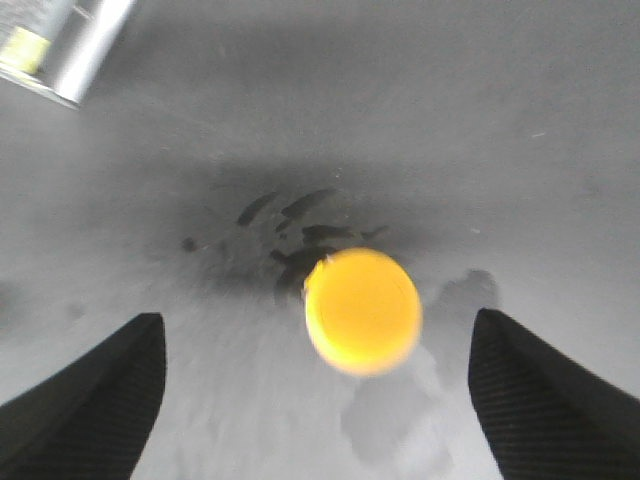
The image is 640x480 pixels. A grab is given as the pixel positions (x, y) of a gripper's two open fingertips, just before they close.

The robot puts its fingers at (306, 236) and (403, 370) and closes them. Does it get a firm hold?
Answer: Yes

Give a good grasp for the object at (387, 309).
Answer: [[324, 379], [381, 234]]

